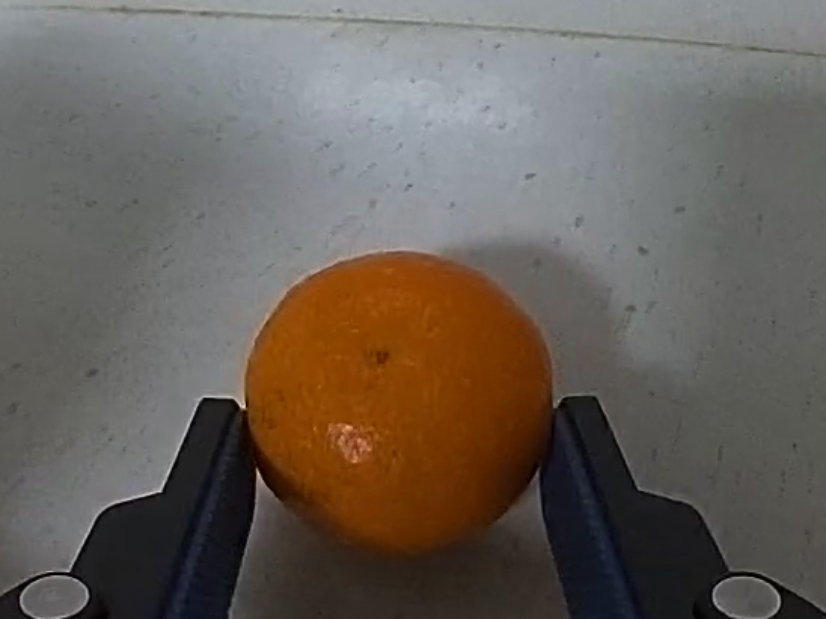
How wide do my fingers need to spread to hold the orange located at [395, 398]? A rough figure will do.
In reality, the orange located at [395, 398] is 4cm wide.
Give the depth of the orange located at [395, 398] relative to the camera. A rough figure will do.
Judging by eye, the orange located at [395, 398] is 10cm from the camera.
